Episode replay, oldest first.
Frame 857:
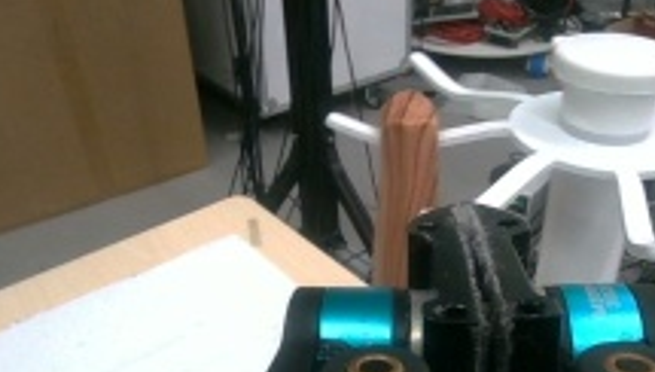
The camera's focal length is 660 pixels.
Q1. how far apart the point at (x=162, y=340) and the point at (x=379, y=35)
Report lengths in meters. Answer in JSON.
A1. {"result_m": 2.15}

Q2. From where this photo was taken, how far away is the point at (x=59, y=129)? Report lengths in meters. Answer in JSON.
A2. {"result_m": 2.04}

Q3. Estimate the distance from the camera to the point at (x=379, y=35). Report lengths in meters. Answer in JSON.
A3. {"result_m": 2.67}

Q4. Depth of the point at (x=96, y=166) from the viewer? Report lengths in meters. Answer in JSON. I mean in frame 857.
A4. {"result_m": 2.15}

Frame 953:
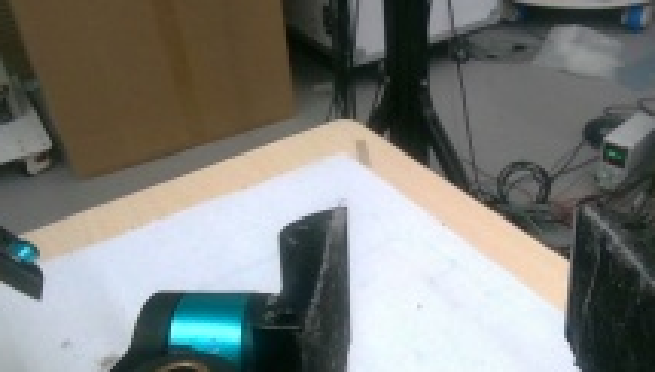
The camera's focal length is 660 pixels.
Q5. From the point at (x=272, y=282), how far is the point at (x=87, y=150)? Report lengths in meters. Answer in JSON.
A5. {"result_m": 1.60}

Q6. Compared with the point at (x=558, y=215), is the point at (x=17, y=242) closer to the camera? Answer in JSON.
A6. {"result": true}

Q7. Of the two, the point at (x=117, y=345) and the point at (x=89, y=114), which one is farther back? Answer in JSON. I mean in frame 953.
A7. {"result": "point at (x=89, y=114)"}

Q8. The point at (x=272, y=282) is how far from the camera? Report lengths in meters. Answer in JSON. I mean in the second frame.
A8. {"result_m": 0.62}

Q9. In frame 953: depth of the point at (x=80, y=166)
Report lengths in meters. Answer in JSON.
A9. {"result_m": 2.08}

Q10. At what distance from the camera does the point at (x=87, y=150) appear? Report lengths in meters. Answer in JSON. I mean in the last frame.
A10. {"result_m": 2.07}

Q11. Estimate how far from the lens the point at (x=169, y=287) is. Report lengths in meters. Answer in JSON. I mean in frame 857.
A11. {"result_m": 0.76}

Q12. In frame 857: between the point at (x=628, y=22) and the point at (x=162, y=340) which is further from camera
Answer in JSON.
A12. {"result": "point at (x=628, y=22)"}

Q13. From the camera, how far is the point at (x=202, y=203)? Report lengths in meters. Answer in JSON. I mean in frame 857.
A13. {"result_m": 2.16}

